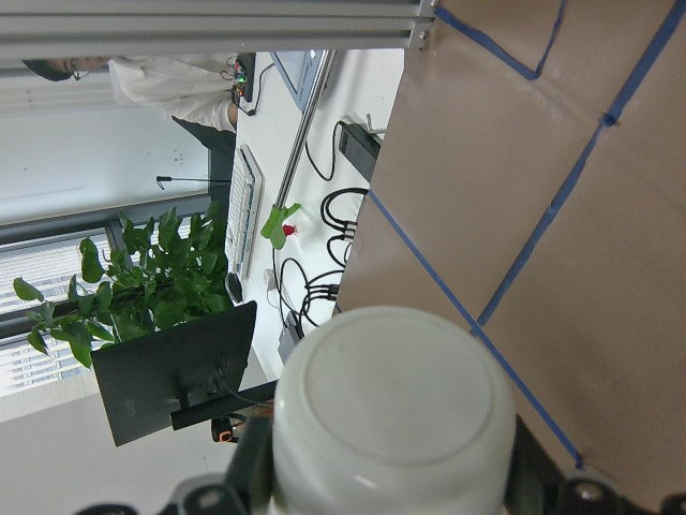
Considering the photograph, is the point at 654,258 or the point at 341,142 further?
the point at 341,142

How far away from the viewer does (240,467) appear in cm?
12.2

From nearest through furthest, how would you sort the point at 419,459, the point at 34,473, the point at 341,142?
the point at 419,459, the point at 341,142, the point at 34,473

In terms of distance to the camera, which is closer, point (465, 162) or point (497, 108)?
point (497, 108)

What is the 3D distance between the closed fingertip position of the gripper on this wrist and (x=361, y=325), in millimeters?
44

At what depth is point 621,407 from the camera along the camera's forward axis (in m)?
0.406

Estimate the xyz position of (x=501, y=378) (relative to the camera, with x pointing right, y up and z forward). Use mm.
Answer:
(41, -31, 130)

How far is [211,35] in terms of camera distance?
15.54 inches

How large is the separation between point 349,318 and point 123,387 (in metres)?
1.004

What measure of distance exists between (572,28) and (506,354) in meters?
0.303

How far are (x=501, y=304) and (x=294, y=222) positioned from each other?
0.677m

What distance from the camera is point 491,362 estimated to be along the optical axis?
0.133 metres

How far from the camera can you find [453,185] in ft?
1.719

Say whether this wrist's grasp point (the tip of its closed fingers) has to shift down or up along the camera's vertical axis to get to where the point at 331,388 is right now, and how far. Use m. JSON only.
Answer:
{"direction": "up", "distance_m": 0.025}

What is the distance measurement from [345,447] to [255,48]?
1.265 ft

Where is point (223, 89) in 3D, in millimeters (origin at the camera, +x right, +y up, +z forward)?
(-382, 527, 1564)

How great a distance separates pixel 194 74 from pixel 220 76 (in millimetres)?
79

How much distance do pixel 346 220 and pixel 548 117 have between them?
0.482m

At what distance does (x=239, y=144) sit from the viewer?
130.6 cm

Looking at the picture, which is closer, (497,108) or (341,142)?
(497,108)

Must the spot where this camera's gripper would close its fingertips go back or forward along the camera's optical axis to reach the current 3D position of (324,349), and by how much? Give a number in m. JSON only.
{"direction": "back", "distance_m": 0.028}

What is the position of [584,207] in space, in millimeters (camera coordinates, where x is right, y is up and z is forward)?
(191, 40, 397)

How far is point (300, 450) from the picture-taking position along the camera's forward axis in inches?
4.55

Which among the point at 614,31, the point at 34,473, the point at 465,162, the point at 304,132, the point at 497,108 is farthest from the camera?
the point at 34,473

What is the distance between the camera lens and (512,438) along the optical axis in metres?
0.126

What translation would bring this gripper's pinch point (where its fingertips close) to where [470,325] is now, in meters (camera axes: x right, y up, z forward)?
(0.126, -0.017, 0.389)

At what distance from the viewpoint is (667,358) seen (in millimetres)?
364
